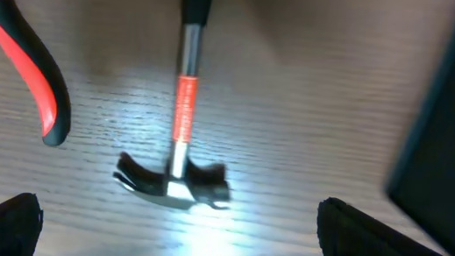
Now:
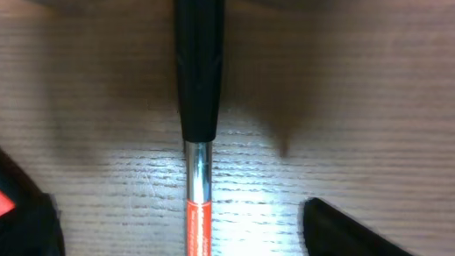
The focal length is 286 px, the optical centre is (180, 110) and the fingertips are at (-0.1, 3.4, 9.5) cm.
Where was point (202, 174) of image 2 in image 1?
[194, 52]
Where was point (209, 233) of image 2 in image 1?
[193, 105]
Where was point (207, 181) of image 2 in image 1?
[196, 59]
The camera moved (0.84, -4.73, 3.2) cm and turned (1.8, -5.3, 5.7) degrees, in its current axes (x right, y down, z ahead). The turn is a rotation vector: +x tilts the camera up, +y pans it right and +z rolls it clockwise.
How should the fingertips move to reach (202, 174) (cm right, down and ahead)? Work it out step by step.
Match in image 1: (194, 52)
Lens distortion: small
With the camera's turn undone = (194, 52) rotated by (-1.8, 5.3, -5.7) degrees = (215, 58)
Parallax in y = 58 − 174 = -116 px
Pixels from centre = 58 − 110 = -52 px
Depth = (focal length × move down − pixels from centre × move ahead) / parallax = (286 × (-4.73) − (-52) × 3.2) / (-116) = (-1352.78 − (-166.4)) / (-116) = -1186.38 / (-116) = 10.2 cm
Right of the camera = (x − centre x) × depth / focal length = (202 − 180) × 10.2 / 286 = 0.8 cm
Down from the camera = (y − centre y) × depth / focal length = (174 − 110) × 10.2 / 286 = 2.3 cm
Offset = (right, down, depth) − fingertips = (0.8, 2.3, 10.2) − (-0.1, 3.4, 9.5) = (0.9, -1.1, 0.7) cm
Would the fingertips close on that exact spot? maybe
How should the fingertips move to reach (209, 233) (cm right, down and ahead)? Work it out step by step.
Match in image 1: (193, 105)
Lens distortion: small
With the camera's turn undone = (193, 105) rotated by (-1.8, 5.3, -5.7) degrees = (220, 111)
Parallax in y = 111 − 233 = -122 px
Pixels from centre = 111 − 110 = 1 px
Depth = (focal length × move down − pixels from centre × move ahead) / parallax = (286 × (-4.73) − 1 × 3.2) / (-122) = (-1352.78 − 3.2) / (-122) = -1355.98 / (-122) = 11.1 cm
Right of the camera = (x − centre x) × depth / focal length = (209 − 180) × 11.1 / 286 = 1.1 cm
Down from the camera = (y − centre y) × depth / focal length = (233 − 110) × 11.1 / 286 = 4.8 cm
Offset = (right, down, depth) − fingertips = (1.1, 4.8, 11.1) − (-0.1, 3.4, 9.5) = (1.2, 1.4, 1.6) cm
Would the fingertips close on that exact spot? no
